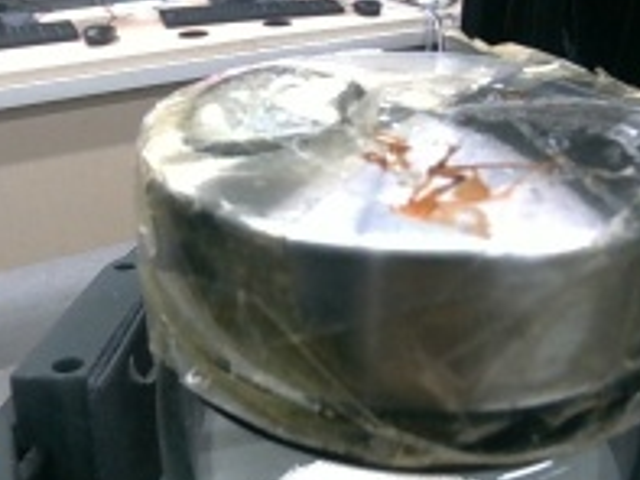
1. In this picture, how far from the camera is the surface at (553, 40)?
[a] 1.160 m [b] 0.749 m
[a] 1.160 m
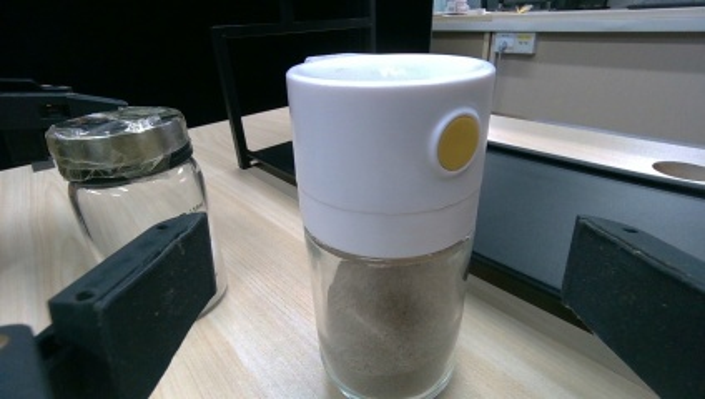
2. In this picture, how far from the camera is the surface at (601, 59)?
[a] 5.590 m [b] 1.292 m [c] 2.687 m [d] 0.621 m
[b] 1.292 m
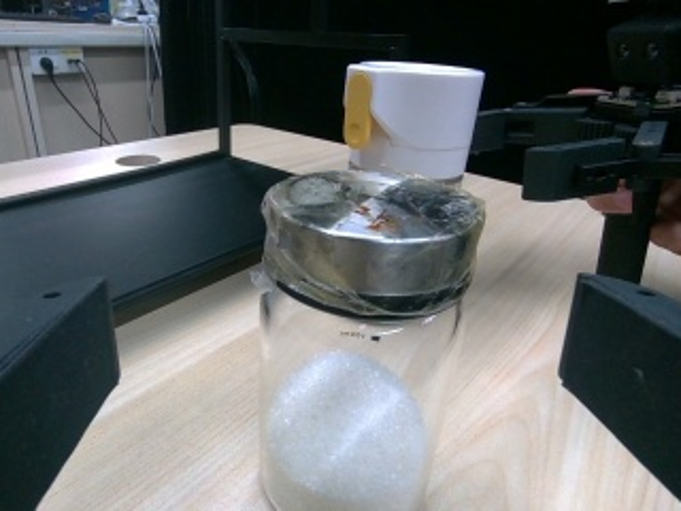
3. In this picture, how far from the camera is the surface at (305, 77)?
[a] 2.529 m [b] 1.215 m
[b] 1.215 m
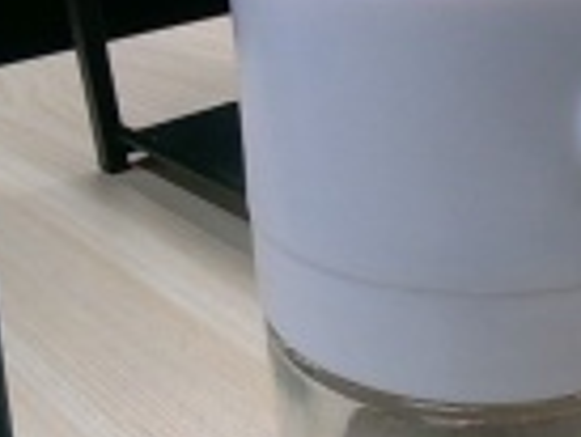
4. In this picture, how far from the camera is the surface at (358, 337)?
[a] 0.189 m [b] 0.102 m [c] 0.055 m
[b] 0.102 m
